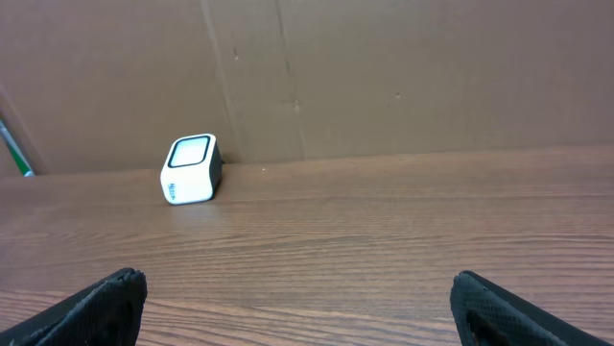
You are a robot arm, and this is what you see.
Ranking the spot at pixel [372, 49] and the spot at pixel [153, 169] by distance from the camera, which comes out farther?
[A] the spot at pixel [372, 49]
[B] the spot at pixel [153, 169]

B

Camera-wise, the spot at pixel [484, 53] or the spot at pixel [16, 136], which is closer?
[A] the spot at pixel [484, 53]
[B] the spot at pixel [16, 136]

A

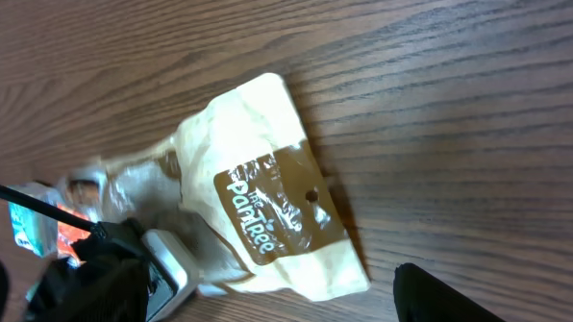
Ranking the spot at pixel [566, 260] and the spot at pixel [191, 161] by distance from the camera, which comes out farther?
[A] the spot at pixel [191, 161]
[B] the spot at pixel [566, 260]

A

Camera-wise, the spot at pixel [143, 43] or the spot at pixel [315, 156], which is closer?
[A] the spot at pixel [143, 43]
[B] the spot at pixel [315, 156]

B

